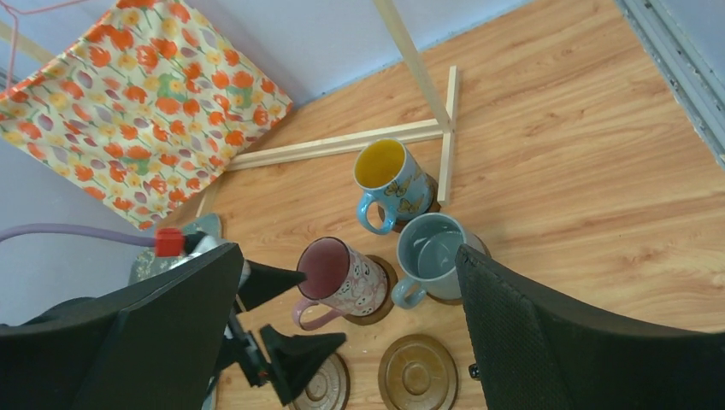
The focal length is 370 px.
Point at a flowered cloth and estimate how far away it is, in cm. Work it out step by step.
Pixel: (137, 114)
Endpoints: (64, 176), (220, 35)
Apparent size = √((220 − 64)² + (176 − 35)²) = 210 px
Physical size ≈ 41.0 cm
Depth = focal length × physical size / apparent size = 370 × 41.0 / 210 = 72.2 cm
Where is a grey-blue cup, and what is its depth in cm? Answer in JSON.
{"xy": [433, 234], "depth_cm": 52.7}
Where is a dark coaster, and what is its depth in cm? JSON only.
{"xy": [326, 395], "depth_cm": 53.5}
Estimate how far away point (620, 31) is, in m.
0.559
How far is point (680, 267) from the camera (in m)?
0.401
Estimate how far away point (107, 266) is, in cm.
88.4
